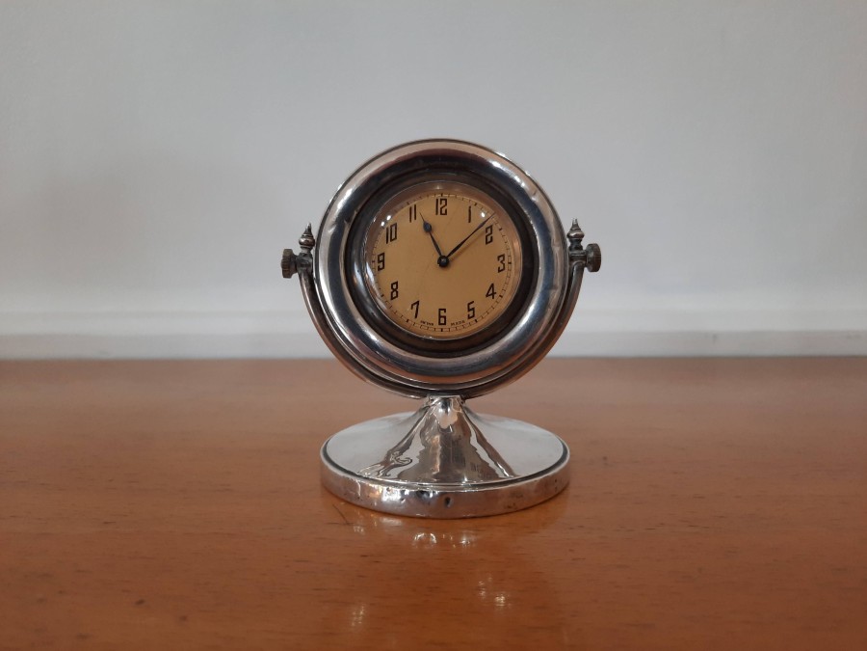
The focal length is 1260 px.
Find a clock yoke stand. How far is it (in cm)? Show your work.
Location: (443, 429)
Endpoints: (333, 435), (567, 449)
Apparent span = sqrt((567 - 333)^2 + (449 - 435)^2) = 234 px
Actual span ≈ 6.5 cm
Depth = focal length * actual span / apparent span = 1260 * 6.5 / 234 = 35.0 cm
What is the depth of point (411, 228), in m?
0.346
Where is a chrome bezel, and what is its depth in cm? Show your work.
Location: (418, 360)
Endpoints: (435, 393), (449, 140)
Apparent span = sqrt((449 - 435)^2 + (393 - 140)^2) = 253 px
Actual span ≈ 6.9 cm
Depth = focal length * actual span / apparent span = 1260 * 6.9 / 253 = 34.4 cm
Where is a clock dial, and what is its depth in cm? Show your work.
Location: (443, 259)
Endpoints: (370, 227), (514, 292)
Apparent span = sqrt((514 - 370)^2 + (292 - 227)^2) = 158 px
Actual span ≈ 4.3 cm
Depth = focal length * actual span / apparent span = 1260 * 4.3 / 158 = 34.3 cm
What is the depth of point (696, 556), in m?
0.304
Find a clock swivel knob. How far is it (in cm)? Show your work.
Location: (302, 257)
Endpoints: (285, 277), (312, 230)
Apparent span = sqrt((312 - 285)^2 + (277 - 230)^2) = 54 px
Actual span ≈ 1.5 cm
Depth = focal length * actual span / apparent span = 1260 * 1.5 / 54 = 35.0 cm
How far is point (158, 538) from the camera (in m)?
0.315
